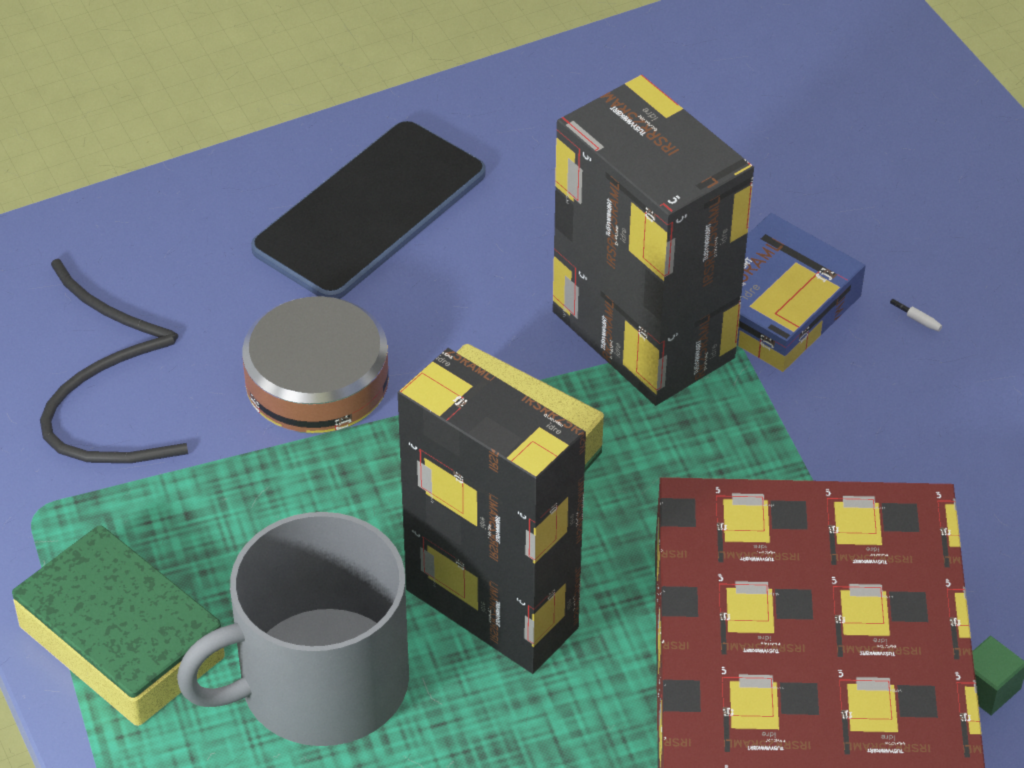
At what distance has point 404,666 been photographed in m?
1.406

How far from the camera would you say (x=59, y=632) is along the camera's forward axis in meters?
1.412

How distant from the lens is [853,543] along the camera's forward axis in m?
1.415

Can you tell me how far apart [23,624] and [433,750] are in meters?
0.238

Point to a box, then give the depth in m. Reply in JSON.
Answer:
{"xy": [792, 290], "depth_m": 1.587}

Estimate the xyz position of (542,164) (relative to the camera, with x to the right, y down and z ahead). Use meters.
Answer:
(0.020, -0.141, 1.700)

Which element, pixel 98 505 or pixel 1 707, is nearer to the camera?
pixel 98 505

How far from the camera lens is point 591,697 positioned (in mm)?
1424

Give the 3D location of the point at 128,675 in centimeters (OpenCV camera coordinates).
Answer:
(-20.2, 15.4, 139.3)

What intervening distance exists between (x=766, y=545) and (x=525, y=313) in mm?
269

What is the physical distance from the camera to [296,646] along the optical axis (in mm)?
1341

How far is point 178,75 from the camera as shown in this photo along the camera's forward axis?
9.677 ft

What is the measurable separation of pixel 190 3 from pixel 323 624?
1.701 meters

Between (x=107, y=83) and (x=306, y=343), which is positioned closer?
(x=306, y=343)

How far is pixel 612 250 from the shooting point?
59.60 inches

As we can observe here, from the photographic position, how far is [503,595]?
140.2 cm

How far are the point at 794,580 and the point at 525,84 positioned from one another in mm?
486

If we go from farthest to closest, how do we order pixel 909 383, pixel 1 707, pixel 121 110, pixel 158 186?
pixel 121 110 > pixel 1 707 > pixel 158 186 > pixel 909 383
